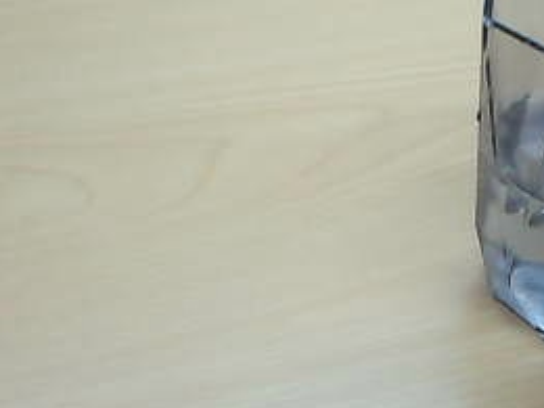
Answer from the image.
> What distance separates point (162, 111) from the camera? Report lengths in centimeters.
41.0 cm.
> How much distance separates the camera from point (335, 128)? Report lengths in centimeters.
The depth is 39.2 cm.
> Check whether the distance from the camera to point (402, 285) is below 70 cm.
yep
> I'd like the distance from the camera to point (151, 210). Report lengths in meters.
It's about 0.355 m away.
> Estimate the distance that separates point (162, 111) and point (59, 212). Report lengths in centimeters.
Best guess: 7.3 cm.
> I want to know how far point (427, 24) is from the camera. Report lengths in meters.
Depth: 0.462 m.
